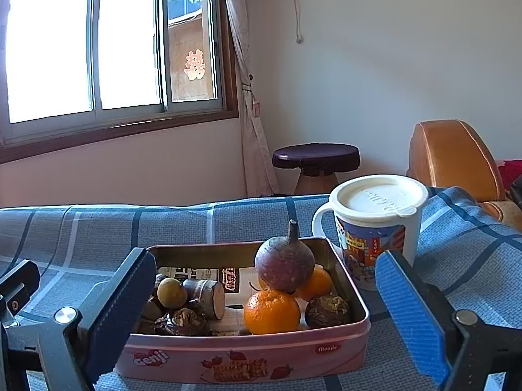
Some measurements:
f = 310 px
What's the camera depth reading for the purple fruit at (284, 259)?
approx. 24.4 cm
closer one? the mug at (392, 201) / the box
the box
The purple fruit at (284, 259) — how wide is it in reality?
approx. 4.6 cm
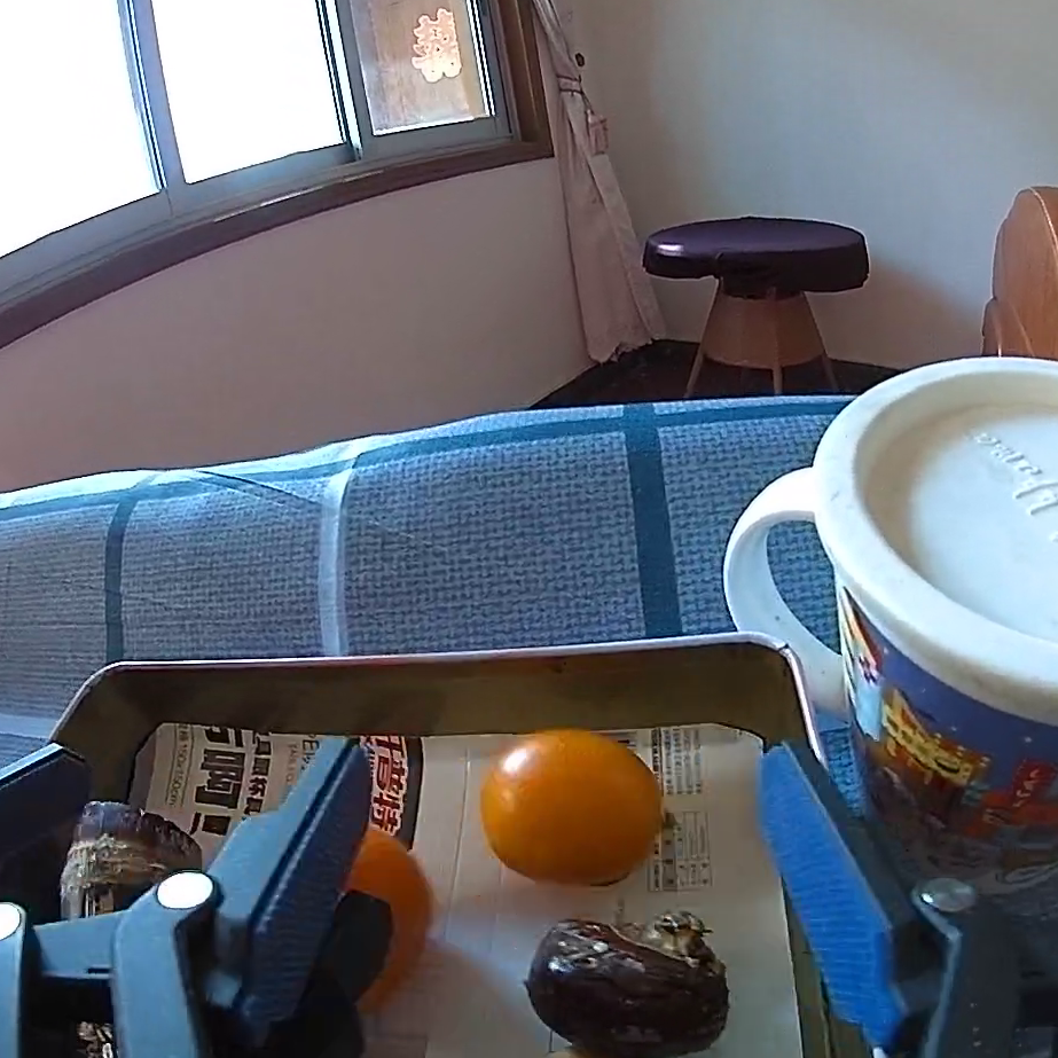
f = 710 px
What's the camera depth reading for the dark purple fruit at (620, 989)?
approx. 10.8 cm
The small orange fruit at (569, 804) — how wide is it in reality?
approx. 4.1 cm
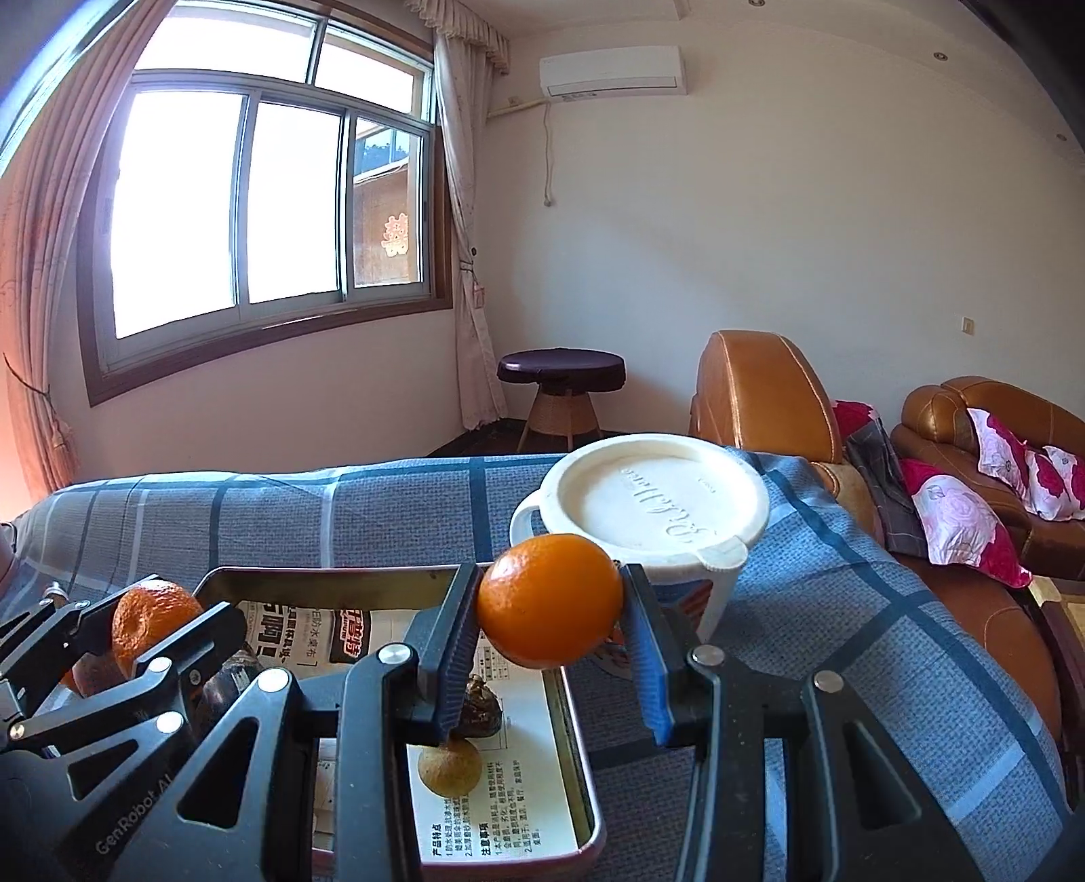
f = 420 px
What's the camera depth reading for the small orange fruit at (551, 595)?
approx. 9.8 cm
